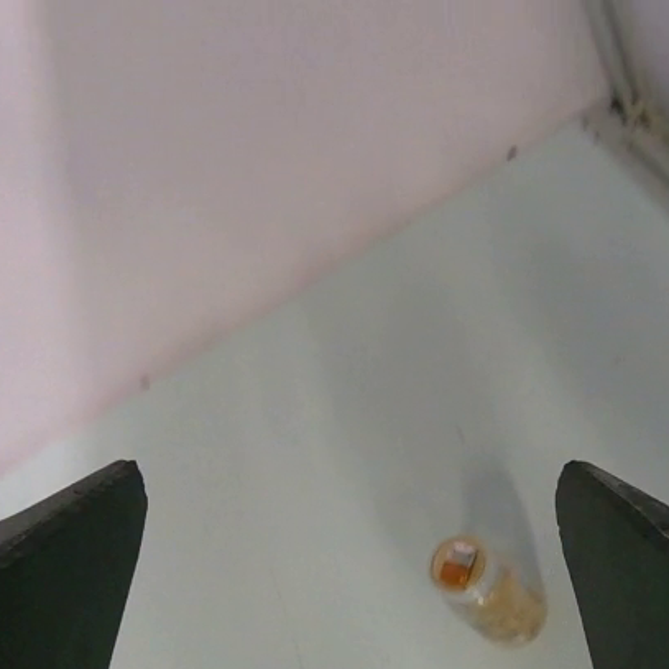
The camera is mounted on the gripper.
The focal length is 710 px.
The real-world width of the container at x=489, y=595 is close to 4 cm.
